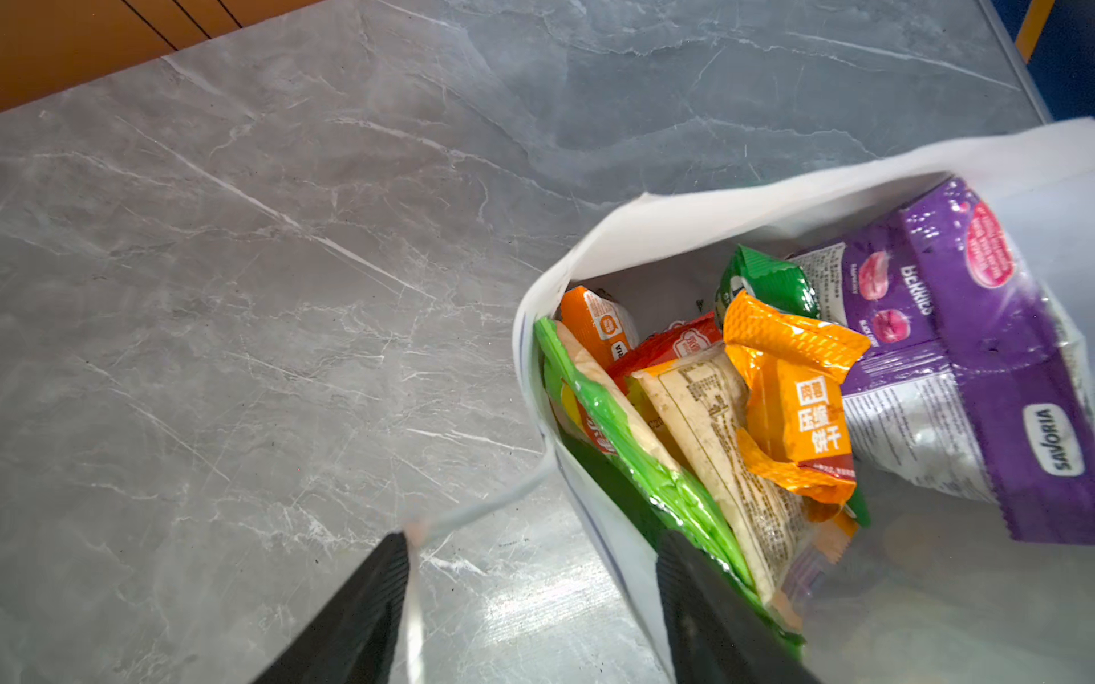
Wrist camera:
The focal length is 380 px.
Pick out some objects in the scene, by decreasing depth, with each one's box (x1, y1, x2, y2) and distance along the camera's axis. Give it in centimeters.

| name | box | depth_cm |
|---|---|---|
| orange snack packet | [560, 286, 641, 368] | 22.6 |
| red snack packet | [607, 312, 722, 393] | 19.9 |
| green snack packet | [715, 246, 820, 328] | 18.1 |
| beige snack packet | [632, 344, 813, 604] | 15.7 |
| orange snack packet | [724, 291, 870, 519] | 14.7 |
| green snack packet | [534, 318, 804, 652] | 13.5 |

